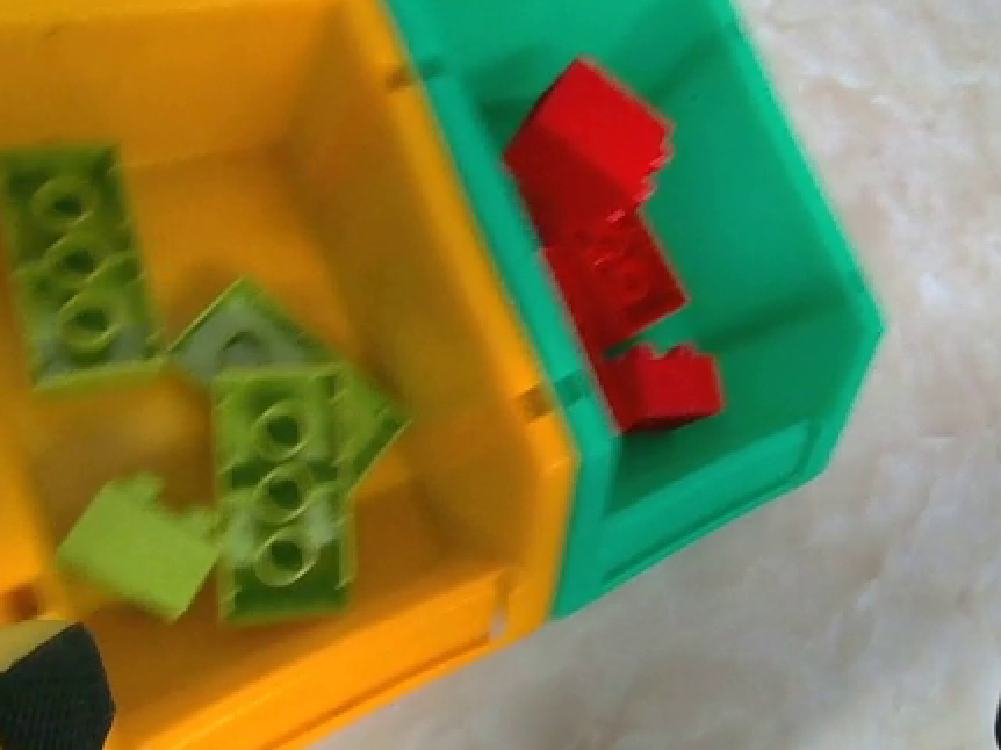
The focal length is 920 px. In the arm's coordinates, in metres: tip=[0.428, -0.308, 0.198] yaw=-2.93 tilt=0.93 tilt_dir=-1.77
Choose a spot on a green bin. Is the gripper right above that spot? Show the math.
Green bin: at (746, 449)
Where the gripper would land: (262, 681)
Offset right in the picture ≈ 0.141 m
Offset up in the picture ≈ 0.071 m
Picture right, in the arm's axes = (cos(yaw), sin(yaw)) = (cos(-2.93), sin(-2.93)) = (-0.978, -0.210)
Picture up, in the arm's axes = (-sin(yaw), cos(yaw)) = (0.210, -0.978)
Move = offset right * picture right + offset up * picture up = 0.141 * (-0.978, -0.210) + 0.071 * (0.210, -0.978) = (-0.123, -0.099) m
Goal = tip + move = (0.428, -0.308) + (-0.123, -0.099) = (0.305, -0.407) m
Distance to move = sqrt((-0.123)^2 + (-0.099)^2) = 0.158 m
Lined up (within 0.02 m)? 0.158 >= 0.02, so no
